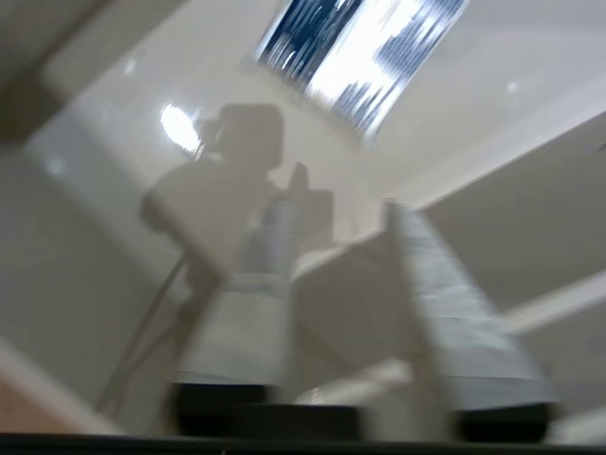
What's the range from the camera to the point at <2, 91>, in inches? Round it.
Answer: 12 in
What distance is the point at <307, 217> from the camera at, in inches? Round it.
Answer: 14 in
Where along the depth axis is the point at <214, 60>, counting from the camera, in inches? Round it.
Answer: 12 in
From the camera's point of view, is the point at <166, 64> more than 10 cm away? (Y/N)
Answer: Y
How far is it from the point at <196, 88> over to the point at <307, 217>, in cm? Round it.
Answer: 14 cm
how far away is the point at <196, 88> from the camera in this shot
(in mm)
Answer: 312 mm
